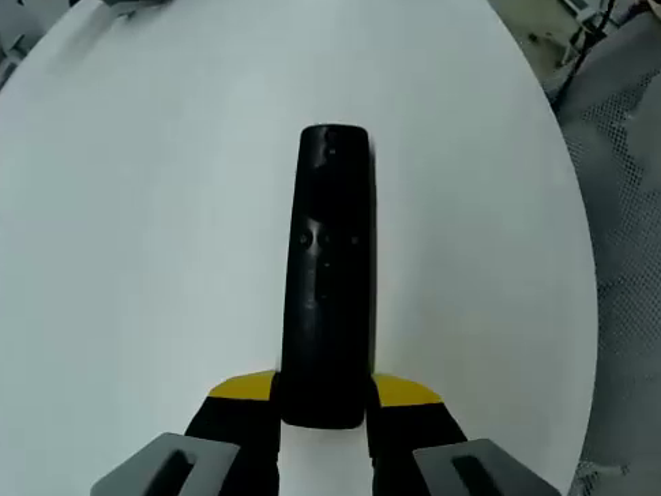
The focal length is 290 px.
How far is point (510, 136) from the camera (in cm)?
17.0
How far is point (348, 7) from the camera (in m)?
0.224
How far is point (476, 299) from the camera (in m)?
0.137
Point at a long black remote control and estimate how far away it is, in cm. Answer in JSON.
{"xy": [323, 383], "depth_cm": 11.5}
